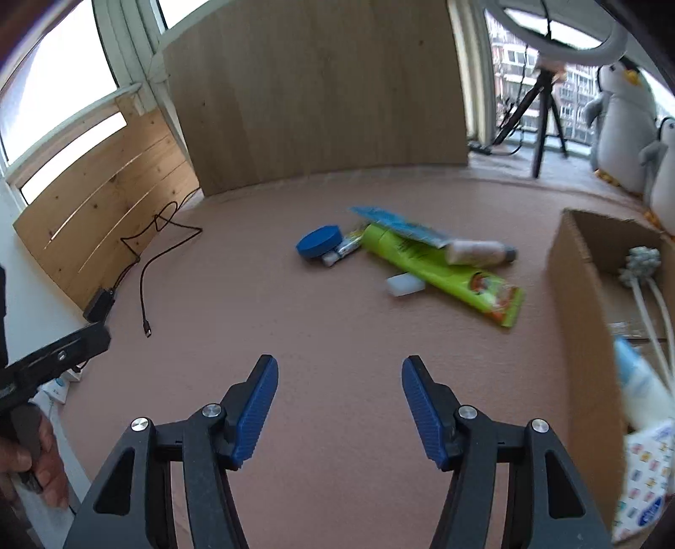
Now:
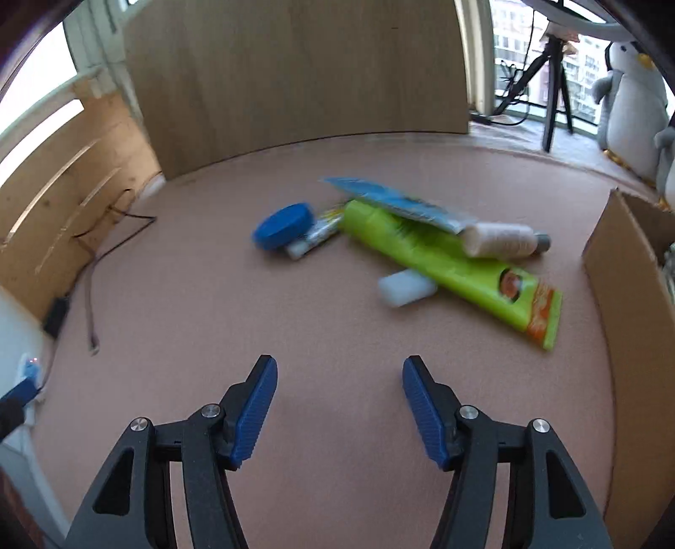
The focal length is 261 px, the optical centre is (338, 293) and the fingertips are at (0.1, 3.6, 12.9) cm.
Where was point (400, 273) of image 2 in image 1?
[400, 275]
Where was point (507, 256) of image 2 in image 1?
[479, 264]
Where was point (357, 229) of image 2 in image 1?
[372, 245]
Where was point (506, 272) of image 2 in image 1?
[476, 274]
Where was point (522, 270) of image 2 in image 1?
[491, 273]
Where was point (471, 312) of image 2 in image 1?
[449, 301]
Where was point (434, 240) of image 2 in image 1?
[426, 253]
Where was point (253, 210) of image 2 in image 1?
[292, 228]
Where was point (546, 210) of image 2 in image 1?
[523, 228]
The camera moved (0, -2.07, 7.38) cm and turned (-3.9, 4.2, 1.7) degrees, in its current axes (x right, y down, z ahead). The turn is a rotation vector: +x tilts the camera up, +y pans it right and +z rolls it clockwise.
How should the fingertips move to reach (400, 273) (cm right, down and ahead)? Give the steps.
Match in image 1: (400, 275)
Lens distortion: small
Corrected for the turn = (400, 275) rotated by (3.9, -4.2, -1.7) degrees = (380, 256)
Parallax in x = 380 - 400 = -20 px
Pixels from centre = 380 - 338 = 42 px
Depth = (focal length · move right - pixels from centre · move ahead) / parallax = (261 · 0 - 42 · 7.38) / (-20) = (0 - 309.96) / (-20) = -309.96 / (-20) = 15.5 cm
Right of the camera = (x - centre x) · depth / focal length = (400 - 338) · 15.5 / 261 = 3.7 cm
Down from the camera = (y - centre y) · depth / focal length = (273 - 293) · 15.5 / 261 = -1.2 cm
From the fingertips = (right, down, depth) - fingertips = (3.7, -1.2, 15.5) - (0.1, 3.6, 12.9) = (3.6, -4.8, 2.6) cm
Between the fingers? no
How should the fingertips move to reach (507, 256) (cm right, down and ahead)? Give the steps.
Match in image 1: (479, 264)
Lens distortion: too large to triangulate
Estimated depth ≈ 14.2 cm
Right of the camera ≈ 10.9 cm
Down from the camera ≈ -2.3 cm
From the fingertips = (right, down, depth) - fingertips = (10.9, -2.3, 14.2) - (0.1, 3.6, 12.9) = (10.8, -5.9, 1.3) cm
Between the fingers? no
